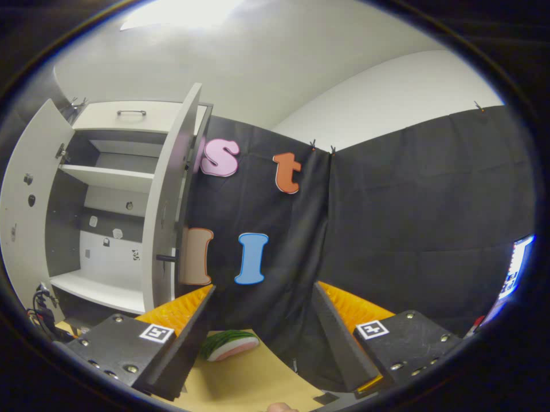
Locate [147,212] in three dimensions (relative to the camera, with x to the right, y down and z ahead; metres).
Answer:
(-0.145, 0.008, 0.173)

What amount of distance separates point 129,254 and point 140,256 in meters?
0.046

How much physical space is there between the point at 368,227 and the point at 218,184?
65.5 cm

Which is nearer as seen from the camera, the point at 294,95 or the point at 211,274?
the point at 211,274

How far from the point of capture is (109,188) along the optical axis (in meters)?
0.473

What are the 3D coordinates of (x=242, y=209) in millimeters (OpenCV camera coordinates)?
(-136, 17, 751)

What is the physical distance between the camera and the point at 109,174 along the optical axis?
32.3cm

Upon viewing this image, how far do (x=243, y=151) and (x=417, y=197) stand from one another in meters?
0.764

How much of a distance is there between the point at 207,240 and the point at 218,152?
0.425 meters

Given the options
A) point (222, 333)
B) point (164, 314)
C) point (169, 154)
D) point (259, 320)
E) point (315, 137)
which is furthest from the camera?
point (315, 137)

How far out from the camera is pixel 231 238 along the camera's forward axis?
2.351 feet

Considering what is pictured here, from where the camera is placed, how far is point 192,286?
0.613 metres

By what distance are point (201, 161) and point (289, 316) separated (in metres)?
0.930

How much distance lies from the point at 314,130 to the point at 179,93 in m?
1.282

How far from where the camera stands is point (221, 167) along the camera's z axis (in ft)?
2.416

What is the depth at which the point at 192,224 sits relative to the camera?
0.659 meters

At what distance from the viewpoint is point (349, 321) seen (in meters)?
0.081

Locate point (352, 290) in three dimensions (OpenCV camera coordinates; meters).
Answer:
(0.334, 0.398, 0.650)

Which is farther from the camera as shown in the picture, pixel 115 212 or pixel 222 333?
pixel 222 333

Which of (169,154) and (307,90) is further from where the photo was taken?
(307,90)

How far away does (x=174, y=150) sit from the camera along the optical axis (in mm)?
213

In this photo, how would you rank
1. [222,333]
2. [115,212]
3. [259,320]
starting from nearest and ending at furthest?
[115,212], [222,333], [259,320]

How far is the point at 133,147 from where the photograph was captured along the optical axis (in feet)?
1.452
